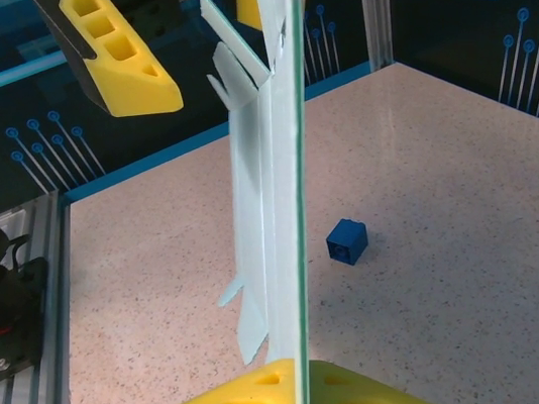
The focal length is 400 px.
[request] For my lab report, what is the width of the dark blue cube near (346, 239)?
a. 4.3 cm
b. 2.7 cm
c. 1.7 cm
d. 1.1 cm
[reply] a. 4.3 cm
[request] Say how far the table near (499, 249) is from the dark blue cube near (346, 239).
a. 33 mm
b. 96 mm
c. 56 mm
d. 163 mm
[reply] d. 163 mm
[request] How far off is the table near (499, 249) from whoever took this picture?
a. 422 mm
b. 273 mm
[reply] a. 422 mm
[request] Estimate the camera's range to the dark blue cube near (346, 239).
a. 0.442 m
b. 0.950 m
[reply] a. 0.442 m
